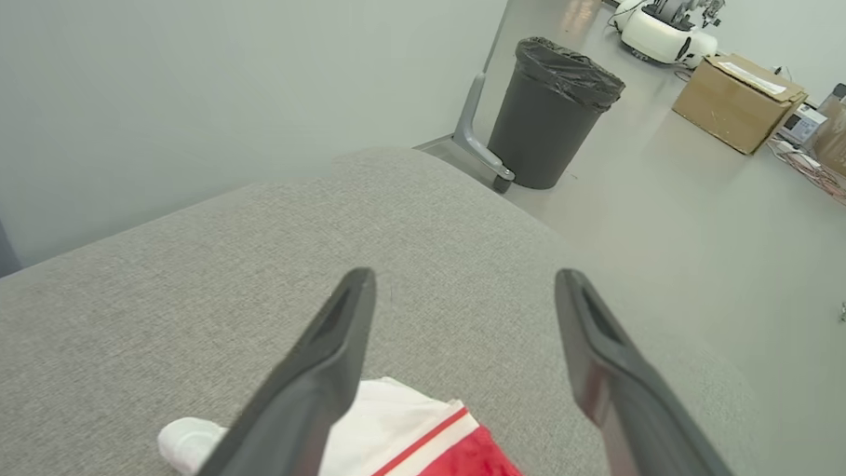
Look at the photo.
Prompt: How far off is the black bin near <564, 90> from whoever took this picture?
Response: It's roughly 1.080 metres from the lens.

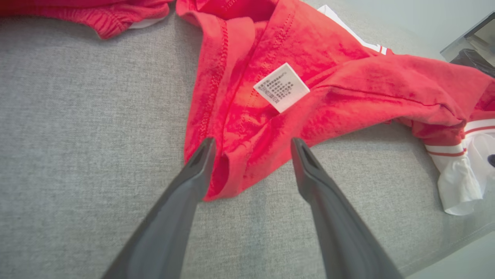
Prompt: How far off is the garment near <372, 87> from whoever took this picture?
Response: It's roughly 0.145 metres from the lens.

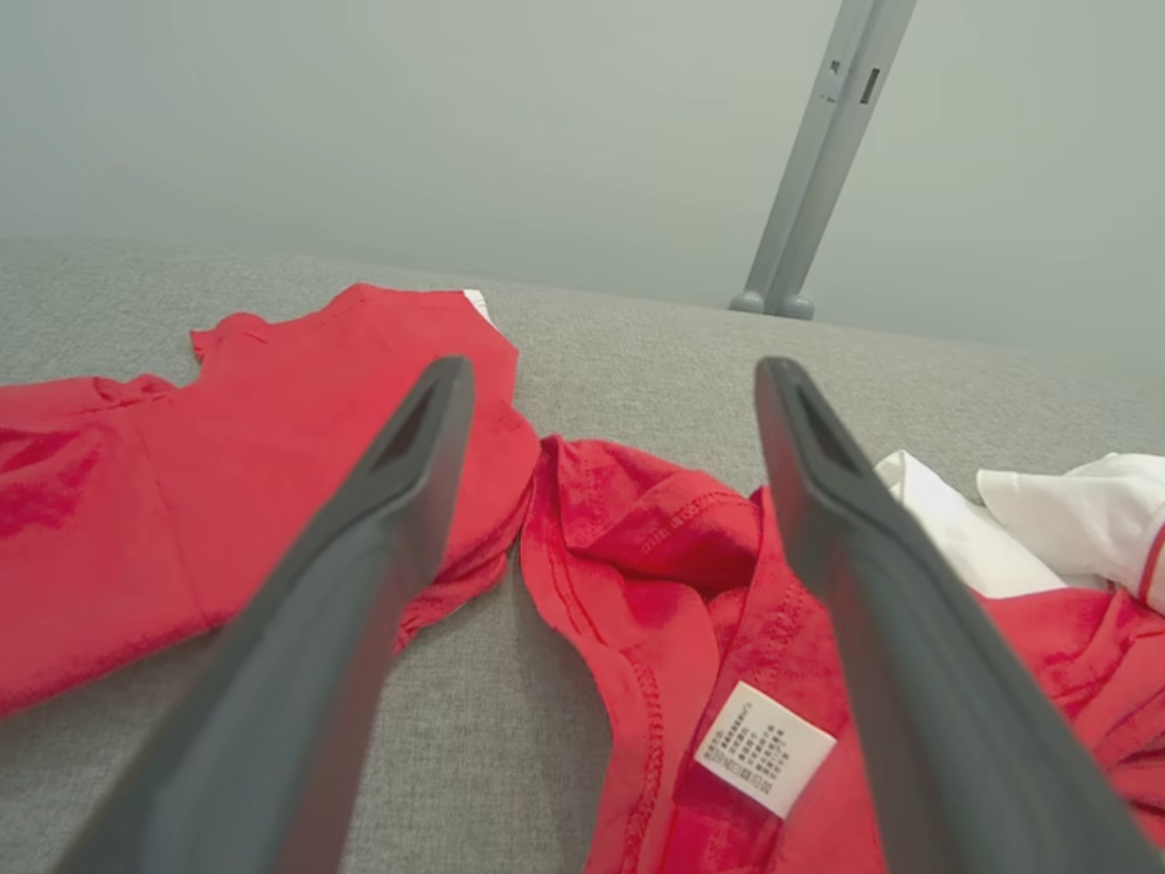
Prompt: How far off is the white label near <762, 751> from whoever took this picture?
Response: It's roughly 0.200 metres from the lens.

